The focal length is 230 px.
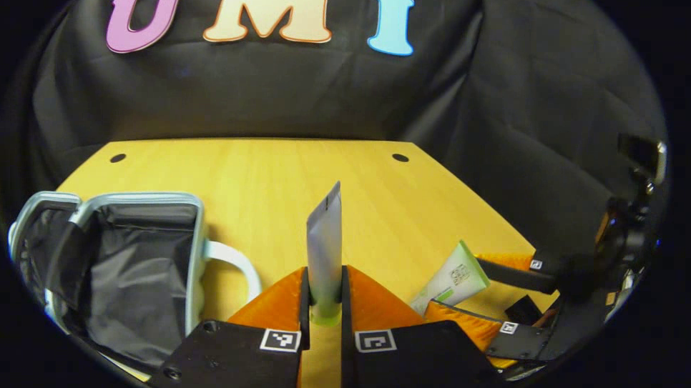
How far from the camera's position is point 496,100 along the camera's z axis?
0.658 m

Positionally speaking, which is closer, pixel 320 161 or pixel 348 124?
pixel 320 161

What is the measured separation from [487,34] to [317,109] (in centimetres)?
82.8

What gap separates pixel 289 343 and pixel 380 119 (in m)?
0.706

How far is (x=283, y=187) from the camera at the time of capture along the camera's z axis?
409 millimetres

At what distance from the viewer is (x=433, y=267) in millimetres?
307

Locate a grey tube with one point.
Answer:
[325, 236]

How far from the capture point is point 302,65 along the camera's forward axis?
1.605ft

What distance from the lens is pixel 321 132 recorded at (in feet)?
2.117

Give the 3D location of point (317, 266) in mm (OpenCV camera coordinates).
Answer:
(-13, 39, 104)

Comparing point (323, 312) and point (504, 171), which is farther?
point (504, 171)

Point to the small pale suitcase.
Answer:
(137,258)

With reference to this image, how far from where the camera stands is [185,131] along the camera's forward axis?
0.513m

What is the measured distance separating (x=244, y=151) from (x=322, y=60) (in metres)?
0.336

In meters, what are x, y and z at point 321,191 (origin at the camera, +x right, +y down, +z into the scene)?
(-0.044, -0.006, 0.419)

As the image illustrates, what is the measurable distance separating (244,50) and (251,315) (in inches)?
23.62

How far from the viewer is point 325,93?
22.18 inches

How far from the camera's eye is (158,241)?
0.233 meters
